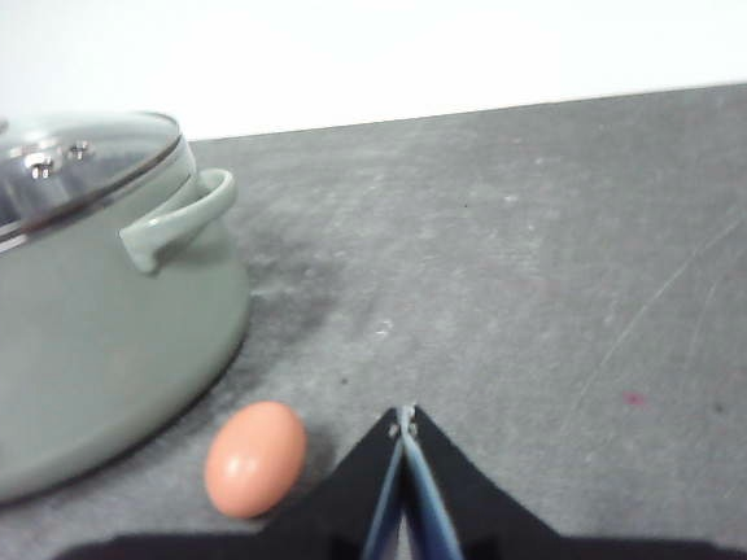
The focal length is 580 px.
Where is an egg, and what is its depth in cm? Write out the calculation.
Location: (254, 463)
Endpoints: (216, 507), (293, 411)
Apparent size = √((293 - 216)² + (507 - 411)²) = 123 px
Real size ≈ 5.5 cm
Distance from the camera = focal length × real size / apparent size = 580 × 5.5 / 123 = 25.9 cm
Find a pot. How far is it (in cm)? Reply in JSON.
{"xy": [116, 288], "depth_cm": 28.3}
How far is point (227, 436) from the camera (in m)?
0.278
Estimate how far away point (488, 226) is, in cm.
48.3
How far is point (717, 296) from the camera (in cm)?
34.7
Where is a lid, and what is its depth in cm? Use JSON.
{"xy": [47, 167], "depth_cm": 39.8}
